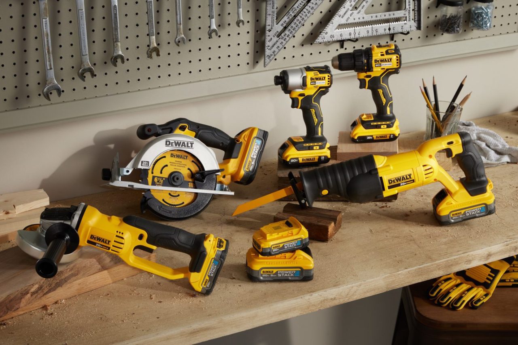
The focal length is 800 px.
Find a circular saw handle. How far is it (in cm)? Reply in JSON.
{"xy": [187, 129], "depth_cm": 162.0}
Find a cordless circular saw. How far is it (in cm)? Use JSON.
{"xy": [188, 166], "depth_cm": 159.0}
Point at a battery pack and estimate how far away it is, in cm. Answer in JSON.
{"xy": [280, 266], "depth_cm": 141.0}
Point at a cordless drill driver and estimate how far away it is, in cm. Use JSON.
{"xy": [312, 115], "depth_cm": 167.6}
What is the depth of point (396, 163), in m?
1.520
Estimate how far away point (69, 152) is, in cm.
170.3
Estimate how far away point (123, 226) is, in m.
1.359
